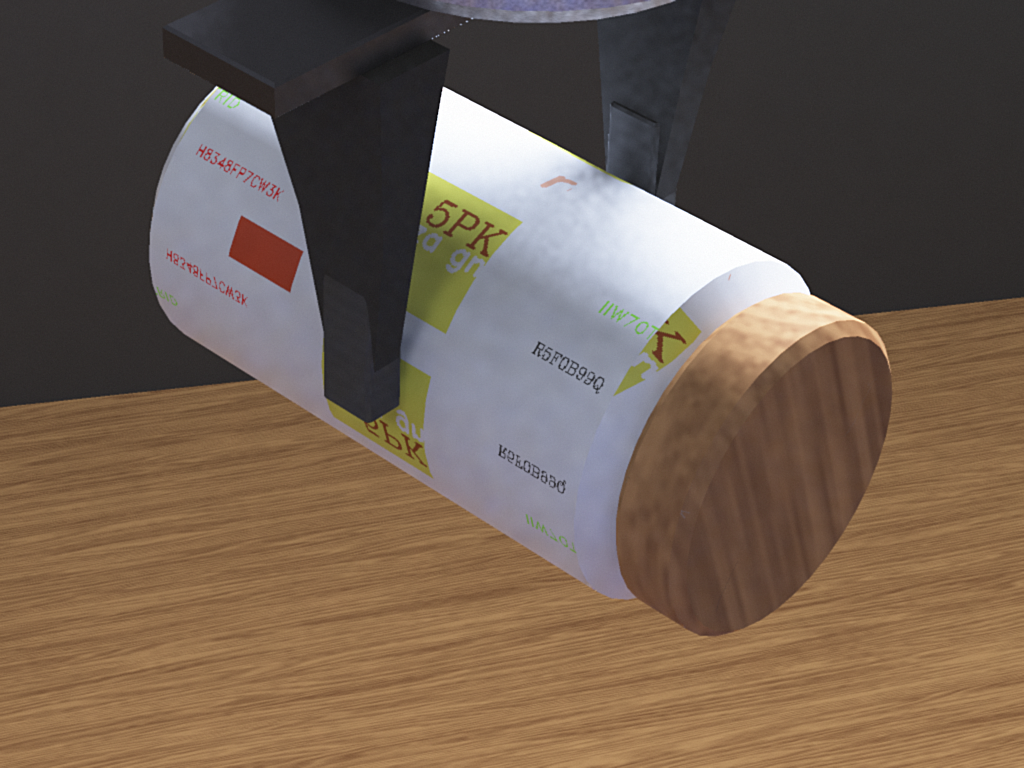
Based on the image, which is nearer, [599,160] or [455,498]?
[455,498]

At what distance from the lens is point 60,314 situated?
292.8cm

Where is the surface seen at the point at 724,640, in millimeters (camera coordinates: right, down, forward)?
(193, 233, 2497)

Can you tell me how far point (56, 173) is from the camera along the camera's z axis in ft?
9.382

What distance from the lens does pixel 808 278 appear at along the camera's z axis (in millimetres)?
3091

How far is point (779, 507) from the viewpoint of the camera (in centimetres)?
45.3

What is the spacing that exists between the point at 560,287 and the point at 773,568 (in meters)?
0.061

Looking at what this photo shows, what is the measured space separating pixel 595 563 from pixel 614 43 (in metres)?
0.096

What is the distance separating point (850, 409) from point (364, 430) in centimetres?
8.5

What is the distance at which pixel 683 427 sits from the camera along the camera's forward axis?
432 mm

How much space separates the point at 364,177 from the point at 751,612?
10.2 cm

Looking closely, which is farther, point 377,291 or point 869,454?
point 869,454

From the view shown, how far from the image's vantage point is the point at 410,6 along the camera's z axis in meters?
0.411

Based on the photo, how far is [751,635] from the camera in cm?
250.4

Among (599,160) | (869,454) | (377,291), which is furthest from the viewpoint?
(599,160)

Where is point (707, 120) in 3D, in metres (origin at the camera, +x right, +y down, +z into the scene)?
(0.212, -0.286, 2.982)

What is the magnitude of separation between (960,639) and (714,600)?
2083 millimetres

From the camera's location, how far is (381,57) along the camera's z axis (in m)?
0.407

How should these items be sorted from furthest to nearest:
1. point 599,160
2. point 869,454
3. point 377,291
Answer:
point 599,160
point 869,454
point 377,291

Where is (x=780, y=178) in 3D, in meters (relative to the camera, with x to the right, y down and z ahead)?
(0.296, -0.227, 3.030)

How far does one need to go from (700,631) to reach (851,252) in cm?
266.3

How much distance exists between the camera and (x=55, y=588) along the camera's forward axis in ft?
8.560
